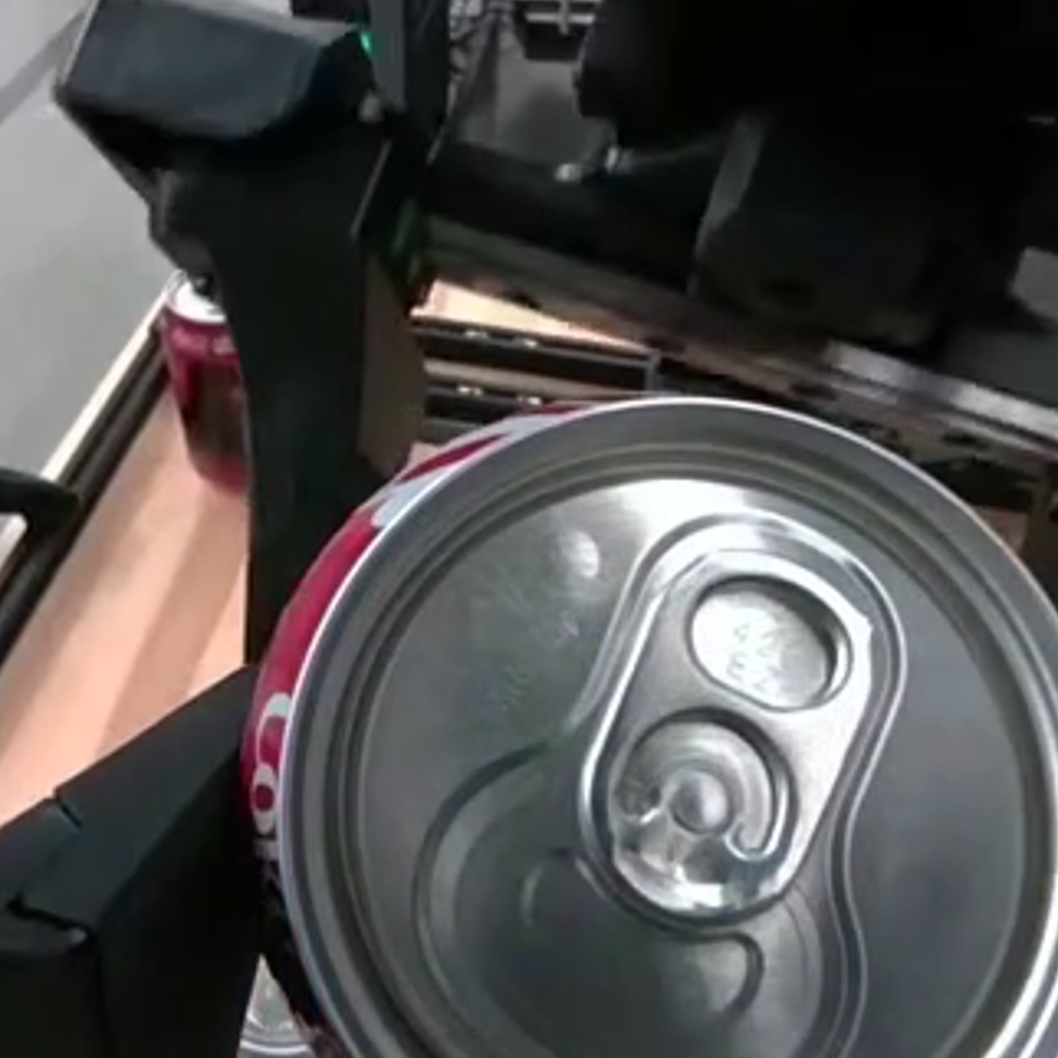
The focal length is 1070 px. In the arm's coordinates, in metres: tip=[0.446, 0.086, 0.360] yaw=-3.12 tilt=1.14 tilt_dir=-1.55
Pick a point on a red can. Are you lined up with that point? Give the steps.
Red can: pixel (694, 763)
Where the gripper would land if lowered straight down: (555, 713)
Gap right in the picture ≈ 0.007 m
Gap up in the picture ≈ -0.023 m
Picture right, in the arm's axes = (cos(yaw), sin(yaw)) = (cos(-3.12), sin(-3.12)) = (-1.000, -0.022)
Picture up, in the arm's axes = (-sin(yaw), cos(yaw)) = (0.022, -1.000)
Move = gap right × picture right + gap up × picture up = 0.007 × (-1.000, -0.022) + (-0.023) × (0.022, -1.000) = (-0.008, 0.023) m
New position = tip + move = (0.446, 0.086) + (-0.008, 0.023) = (0.438, 0.109) m
Distance to move = √((-0.008)² + 0.023²) = 0.024 m
Lined up (within 0.02 m)? 0.024 ≥ 0.02, so no
